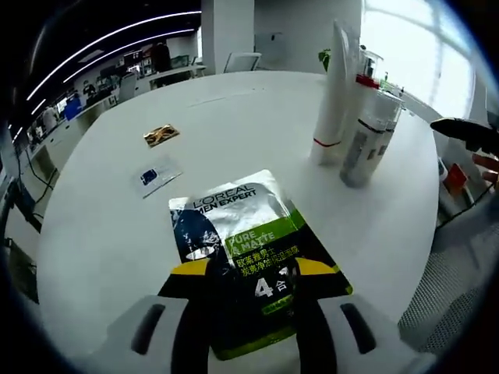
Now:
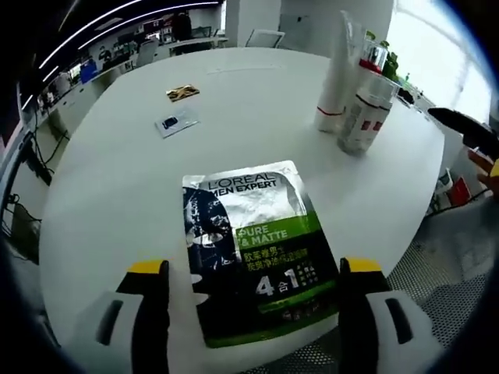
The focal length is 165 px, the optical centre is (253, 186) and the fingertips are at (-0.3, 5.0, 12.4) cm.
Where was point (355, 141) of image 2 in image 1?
[359, 172]
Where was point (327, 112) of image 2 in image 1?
[325, 144]
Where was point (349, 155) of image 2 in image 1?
[354, 188]
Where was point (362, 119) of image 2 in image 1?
[368, 149]
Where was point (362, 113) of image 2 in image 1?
[368, 141]
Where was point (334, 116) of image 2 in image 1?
[334, 146]
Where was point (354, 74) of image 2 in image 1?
[351, 94]
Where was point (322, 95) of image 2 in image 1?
[318, 124]
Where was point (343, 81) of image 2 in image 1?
[340, 104]
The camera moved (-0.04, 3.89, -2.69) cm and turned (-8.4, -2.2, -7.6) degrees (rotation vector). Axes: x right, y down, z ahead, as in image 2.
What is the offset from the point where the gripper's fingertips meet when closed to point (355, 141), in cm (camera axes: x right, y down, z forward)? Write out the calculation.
Same point in image 1: (359, 172)
Lens distortion: too large to triangulate
Depth by eye ≈ 18.6 cm
Right of the camera ≈ 13.7 cm
Down from the camera ≈ -6.1 cm
Offset = (right, down, depth) − fingertips = (13.7, -6.1, 18.6) − (-0.3, 5.0, 12.4) = (14.0, -11.1, 6.2) cm
Between the fingers? no
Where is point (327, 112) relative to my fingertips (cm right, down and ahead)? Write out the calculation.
Same point in image 1: (325, 144)
Lens distortion: too large to triangulate
Depth by eye ≈ 20.3 cm
Right of the camera ≈ 10.6 cm
Down from the camera ≈ -10.6 cm
Offset = (right, down, depth) − fingertips = (10.6, -10.6, 20.3) − (-0.3, 5.0, 12.4) = (10.9, -15.6, 7.9) cm
Between the fingers? no
